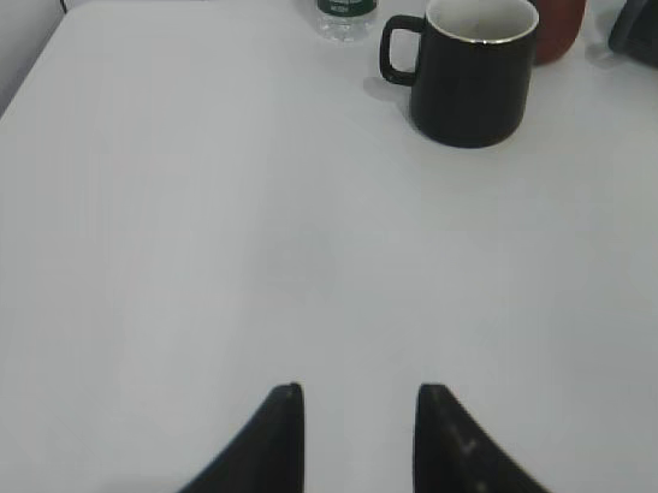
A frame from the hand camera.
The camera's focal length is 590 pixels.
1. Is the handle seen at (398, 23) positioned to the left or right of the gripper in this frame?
Right.
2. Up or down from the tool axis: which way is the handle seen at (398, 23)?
Up.
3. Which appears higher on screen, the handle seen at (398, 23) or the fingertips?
The handle seen at (398, 23).
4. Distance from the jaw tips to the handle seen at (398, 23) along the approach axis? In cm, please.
Approximately 39.0 centimeters.
